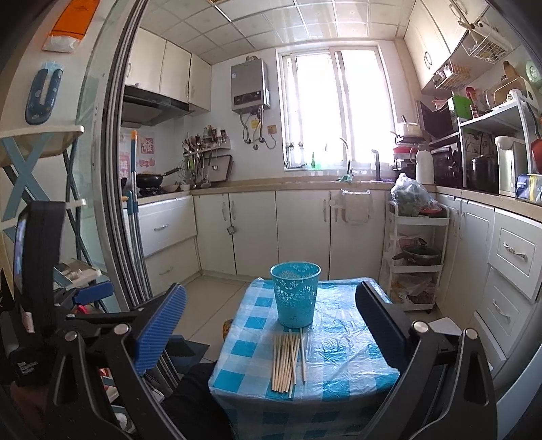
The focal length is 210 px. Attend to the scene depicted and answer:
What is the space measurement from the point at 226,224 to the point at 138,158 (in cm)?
110.1

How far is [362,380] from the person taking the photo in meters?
0.307

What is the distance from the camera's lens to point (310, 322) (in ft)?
1.745

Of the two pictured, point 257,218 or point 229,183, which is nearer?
point 257,218

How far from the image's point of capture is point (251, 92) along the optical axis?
1627mm

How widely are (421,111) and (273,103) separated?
1334 millimetres

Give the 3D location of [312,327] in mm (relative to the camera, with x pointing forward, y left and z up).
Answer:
(521, -115, -278)

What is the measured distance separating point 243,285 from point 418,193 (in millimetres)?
1390

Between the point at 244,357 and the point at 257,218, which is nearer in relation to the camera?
the point at 244,357

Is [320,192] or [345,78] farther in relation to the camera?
[345,78]

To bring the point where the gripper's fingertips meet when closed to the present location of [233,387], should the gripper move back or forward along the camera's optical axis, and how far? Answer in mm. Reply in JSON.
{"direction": "forward", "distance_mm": 195}

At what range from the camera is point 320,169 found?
181.6 cm

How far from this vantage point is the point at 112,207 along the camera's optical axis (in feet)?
1.412

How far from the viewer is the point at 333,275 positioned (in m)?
1.389

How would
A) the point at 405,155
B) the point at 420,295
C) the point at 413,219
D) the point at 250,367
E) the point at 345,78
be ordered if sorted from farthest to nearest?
the point at 345,78
the point at 405,155
the point at 420,295
the point at 413,219
the point at 250,367

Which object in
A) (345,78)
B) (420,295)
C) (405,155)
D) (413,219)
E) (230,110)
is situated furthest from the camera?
(230,110)

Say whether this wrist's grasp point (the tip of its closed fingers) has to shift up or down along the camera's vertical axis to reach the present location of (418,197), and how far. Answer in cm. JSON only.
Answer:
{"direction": "up", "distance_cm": 18.6}

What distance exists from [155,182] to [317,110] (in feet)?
5.236

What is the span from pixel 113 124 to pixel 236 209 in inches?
45.16

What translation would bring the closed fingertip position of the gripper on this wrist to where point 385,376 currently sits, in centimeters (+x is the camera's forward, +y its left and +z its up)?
(17.1, -23.7, -27.5)

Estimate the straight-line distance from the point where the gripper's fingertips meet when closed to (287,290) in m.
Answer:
0.386

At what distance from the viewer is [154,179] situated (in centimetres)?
147.5

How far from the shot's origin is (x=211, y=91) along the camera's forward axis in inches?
74.94

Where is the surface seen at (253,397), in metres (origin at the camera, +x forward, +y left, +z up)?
(0.303, 0.034, -0.331)

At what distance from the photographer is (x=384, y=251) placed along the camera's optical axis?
123.0cm

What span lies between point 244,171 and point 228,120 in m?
0.570

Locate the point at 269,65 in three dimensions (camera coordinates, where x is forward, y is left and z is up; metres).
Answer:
(1.663, 0.012, 1.645)
